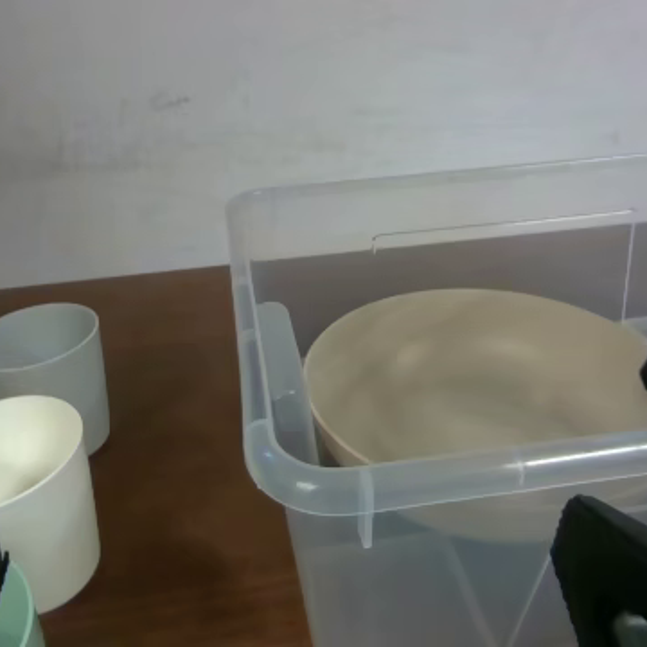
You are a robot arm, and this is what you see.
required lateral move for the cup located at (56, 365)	left
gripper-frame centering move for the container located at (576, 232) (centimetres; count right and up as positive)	(21, -5)
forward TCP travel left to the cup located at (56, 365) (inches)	8
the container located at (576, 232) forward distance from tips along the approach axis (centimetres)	33
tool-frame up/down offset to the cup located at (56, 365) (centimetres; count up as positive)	-9
